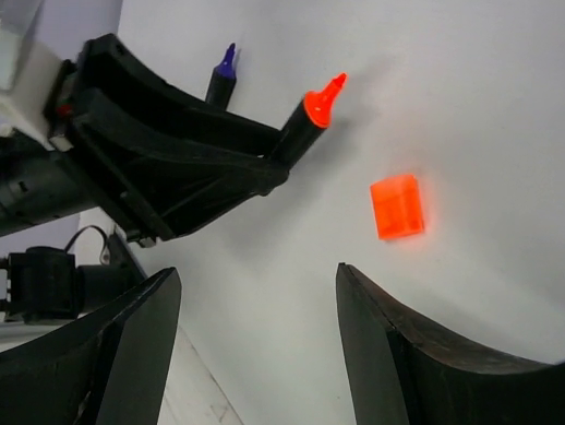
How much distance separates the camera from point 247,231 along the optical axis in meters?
0.356

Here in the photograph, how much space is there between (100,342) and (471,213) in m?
0.179

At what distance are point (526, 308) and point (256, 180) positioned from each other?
151mm

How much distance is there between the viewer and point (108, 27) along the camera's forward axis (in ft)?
2.247

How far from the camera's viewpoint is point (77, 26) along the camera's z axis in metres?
0.661

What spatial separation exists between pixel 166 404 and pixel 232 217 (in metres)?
0.238

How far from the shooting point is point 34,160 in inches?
9.18

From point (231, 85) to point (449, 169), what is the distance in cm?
22.5

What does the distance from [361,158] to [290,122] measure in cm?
5.1

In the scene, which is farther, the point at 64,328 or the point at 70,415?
the point at 64,328

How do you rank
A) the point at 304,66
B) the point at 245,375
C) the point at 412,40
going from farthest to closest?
the point at 245,375 → the point at 304,66 → the point at 412,40

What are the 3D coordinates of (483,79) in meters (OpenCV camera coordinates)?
(0.096, -0.063, 0.207)

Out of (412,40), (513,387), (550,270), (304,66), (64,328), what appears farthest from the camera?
(304,66)

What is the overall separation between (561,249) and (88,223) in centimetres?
71.1

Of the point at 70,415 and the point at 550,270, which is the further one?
the point at 550,270

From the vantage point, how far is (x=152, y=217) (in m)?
0.245

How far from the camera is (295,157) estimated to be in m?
0.258

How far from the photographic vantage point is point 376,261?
25.0 centimetres

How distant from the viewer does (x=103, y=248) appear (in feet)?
2.114

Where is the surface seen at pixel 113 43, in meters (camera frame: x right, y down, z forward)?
(-0.092, -0.092, 0.233)

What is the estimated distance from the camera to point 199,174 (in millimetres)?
243

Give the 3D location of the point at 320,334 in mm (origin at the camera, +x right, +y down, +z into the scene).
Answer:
(25, 81, 283)

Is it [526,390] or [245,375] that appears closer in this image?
[526,390]
